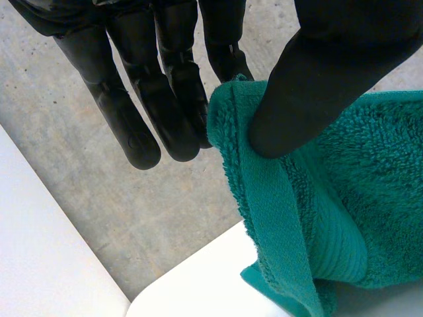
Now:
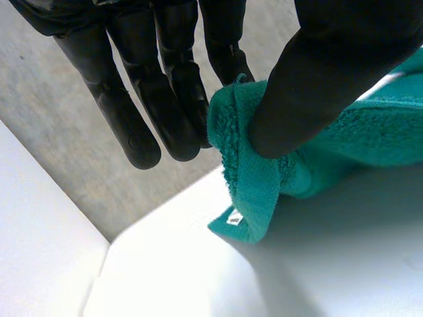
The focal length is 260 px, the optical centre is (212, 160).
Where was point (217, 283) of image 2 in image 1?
out of view
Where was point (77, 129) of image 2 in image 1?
[102, 172]
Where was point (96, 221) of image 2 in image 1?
[117, 274]
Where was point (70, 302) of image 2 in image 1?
out of view
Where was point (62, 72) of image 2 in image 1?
[91, 114]
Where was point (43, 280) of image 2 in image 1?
out of view
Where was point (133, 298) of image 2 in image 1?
out of view
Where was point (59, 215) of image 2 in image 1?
[75, 267]
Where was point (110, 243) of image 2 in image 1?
[130, 301]
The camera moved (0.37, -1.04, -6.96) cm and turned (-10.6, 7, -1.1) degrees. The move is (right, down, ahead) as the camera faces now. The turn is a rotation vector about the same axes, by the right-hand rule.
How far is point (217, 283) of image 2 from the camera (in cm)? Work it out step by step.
Match in image 1: out of view, so can't triangulate
Depth by eye ≈ 32.0 cm
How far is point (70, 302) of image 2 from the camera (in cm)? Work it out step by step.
Match in image 1: out of view, so can't triangulate
Depth by eye ≈ 43.1 cm
